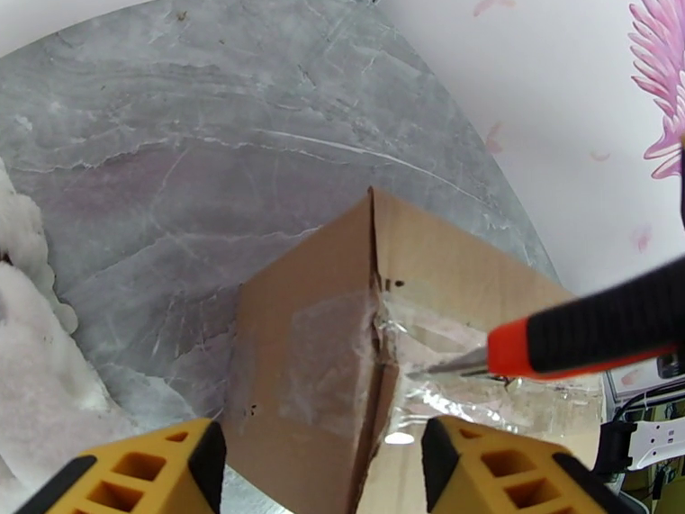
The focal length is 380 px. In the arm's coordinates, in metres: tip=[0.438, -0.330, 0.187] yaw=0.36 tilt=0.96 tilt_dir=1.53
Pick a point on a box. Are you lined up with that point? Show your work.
Box: at (314, 366)
Going straight down, the gripper lands at: (201, 401)
Error right in the picture ≈ 0.021 m
Error up in the picture ≈ 0.022 m
Picture right, in the arm's axes = (cos(yaw), sin(yaw)) = (cos(0.36), sin(0.36)) = (0.936, 0.352)
Picture up, in the arm's axes = (-sin(yaw), cos(yaw)) = (-0.352, 0.936)
Move = error right * picture right + error up * picture up = 0.021 * (0.936, 0.352) + 0.022 * (-0.352, 0.936) = (0.012, 0.028) m
Goal = tip + move = (0.438, -0.330) + (0.012, 0.028) = (0.450, -0.302) m
Length of the move = sqrt(0.012^2 + 0.028^2) = 0.030 m
Lined up (within 0.02 m)? 0.030 >= 0.02, so no
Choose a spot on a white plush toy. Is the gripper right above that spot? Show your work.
White plush toy: at (47, 408)
Going straight down, the gripper lands at: (201, 401)
Error right in the picture ≈ -0.087 m
Error up in the picture ≈ -0.008 m
Picture right, in the arm's axes = (cos(yaw), sin(yaw)) = (cos(0.36), sin(0.36)) = (0.936, 0.352)
Picture up, in the arm's axes = (-sin(yaw), cos(yaw)) = (-0.352, 0.936)
Move = error right * picture right + error up * picture up = -0.087 * (0.936, 0.352) + (-0.008) * (-0.352, 0.936) = (-0.079, -0.038) m
Goal = tip + move = (0.438, -0.330) + (-0.079, -0.038) = (0.359, -0.368) m
Length of the move = sqrt((-0.079)^2 + (-0.038)^2) = 0.088 m
Lined up (within 0.02 m)? 0.088 >= 0.02, so no
